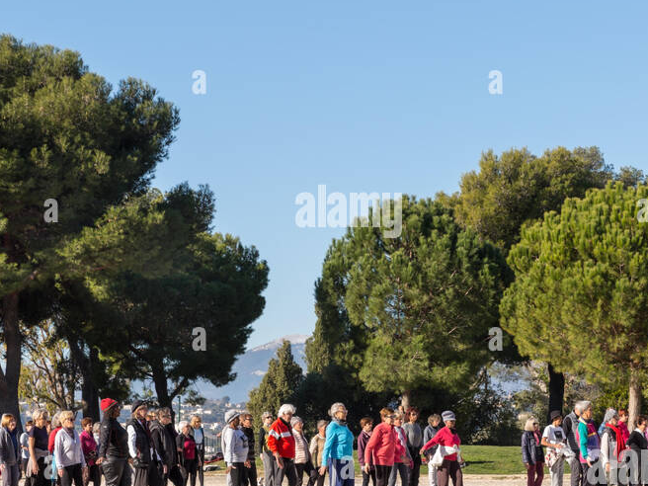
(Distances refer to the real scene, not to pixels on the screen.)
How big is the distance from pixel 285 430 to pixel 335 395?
27710mm

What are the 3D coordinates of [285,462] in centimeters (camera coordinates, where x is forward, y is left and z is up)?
(1864, 67, -386)

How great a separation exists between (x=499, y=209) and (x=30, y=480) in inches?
1492

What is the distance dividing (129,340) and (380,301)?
12346 mm

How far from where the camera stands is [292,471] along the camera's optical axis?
61.2 ft

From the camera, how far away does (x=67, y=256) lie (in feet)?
107

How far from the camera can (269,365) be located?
51933 millimetres

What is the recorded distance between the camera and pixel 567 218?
37.4m

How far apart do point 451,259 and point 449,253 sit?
0.25 m

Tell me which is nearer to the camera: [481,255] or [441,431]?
[441,431]

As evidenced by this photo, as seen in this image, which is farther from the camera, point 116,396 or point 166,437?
point 116,396

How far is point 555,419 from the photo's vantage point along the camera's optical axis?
2049cm

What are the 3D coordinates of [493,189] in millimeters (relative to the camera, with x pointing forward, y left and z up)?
(52581, -8408, 2668)

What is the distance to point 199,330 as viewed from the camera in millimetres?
46151

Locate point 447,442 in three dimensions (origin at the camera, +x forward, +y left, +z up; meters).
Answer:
(19.57, -2.30, -3.68)

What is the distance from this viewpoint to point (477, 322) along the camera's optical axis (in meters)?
40.4

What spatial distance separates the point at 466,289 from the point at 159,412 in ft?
79.8

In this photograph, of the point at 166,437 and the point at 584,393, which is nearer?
the point at 166,437

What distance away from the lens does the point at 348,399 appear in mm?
46051

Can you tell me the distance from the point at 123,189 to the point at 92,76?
12.6 feet

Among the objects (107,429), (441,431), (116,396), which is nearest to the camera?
(107,429)

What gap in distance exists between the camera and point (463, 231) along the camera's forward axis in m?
41.9

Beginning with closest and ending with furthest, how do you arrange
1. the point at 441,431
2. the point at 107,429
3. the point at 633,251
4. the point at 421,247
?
the point at 107,429
the point at 441,431
the point at 633,251
the point at 421,247
